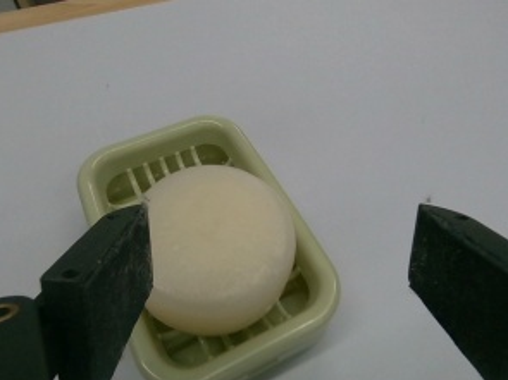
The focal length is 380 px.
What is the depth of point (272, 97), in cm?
25.2
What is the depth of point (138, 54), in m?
0.274
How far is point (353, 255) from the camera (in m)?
0.190
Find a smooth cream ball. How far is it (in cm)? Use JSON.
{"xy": [204, 293], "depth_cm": 14.4}
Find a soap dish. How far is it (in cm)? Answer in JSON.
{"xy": [209, 367], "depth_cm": 13.0}
